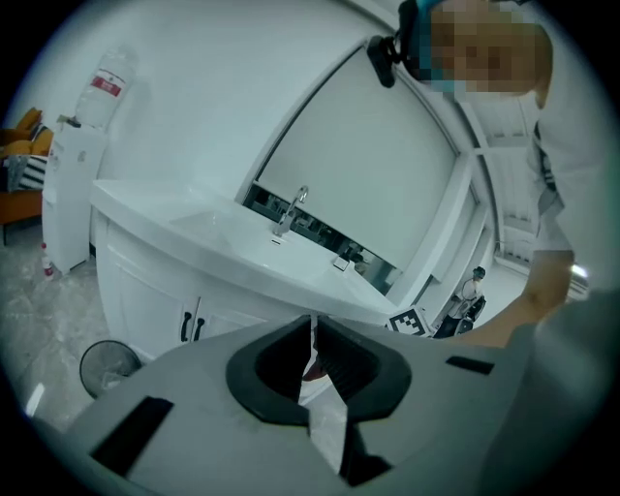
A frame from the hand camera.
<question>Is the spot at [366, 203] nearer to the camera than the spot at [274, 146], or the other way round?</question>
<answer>spot at [274, 146]</answer>
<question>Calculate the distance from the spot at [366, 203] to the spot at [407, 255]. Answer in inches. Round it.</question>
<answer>27</answer>
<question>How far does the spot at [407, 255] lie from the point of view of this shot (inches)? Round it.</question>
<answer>49</answer>
